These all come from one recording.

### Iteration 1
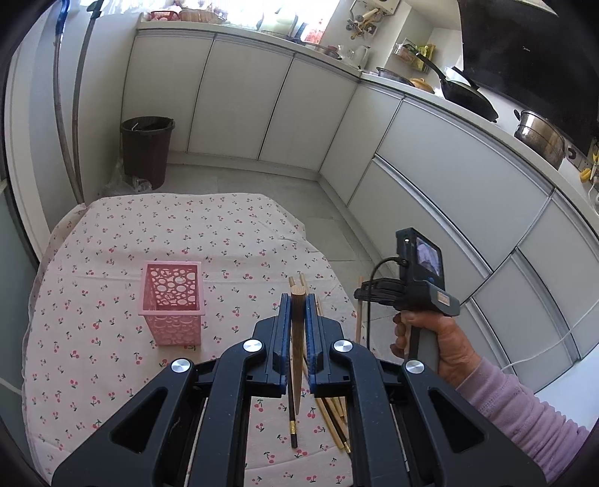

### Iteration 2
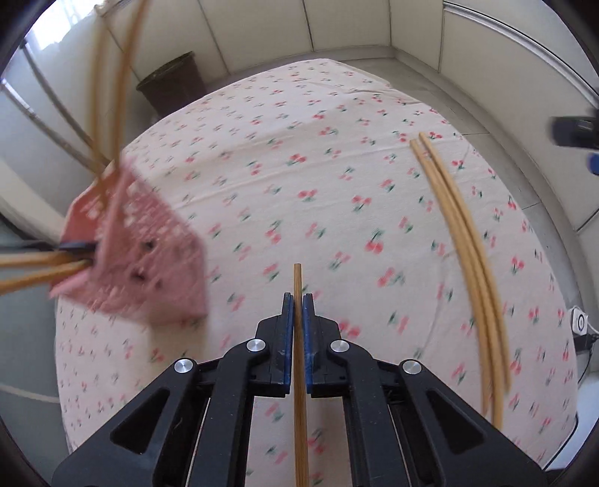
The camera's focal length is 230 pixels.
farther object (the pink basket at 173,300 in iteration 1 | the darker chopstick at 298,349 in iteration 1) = the pink basket
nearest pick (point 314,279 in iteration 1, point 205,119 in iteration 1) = point 314,279 in iteration 1
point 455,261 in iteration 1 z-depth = 63.3 cm
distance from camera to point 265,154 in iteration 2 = 21.6 cm
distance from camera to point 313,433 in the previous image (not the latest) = 23.8 cm
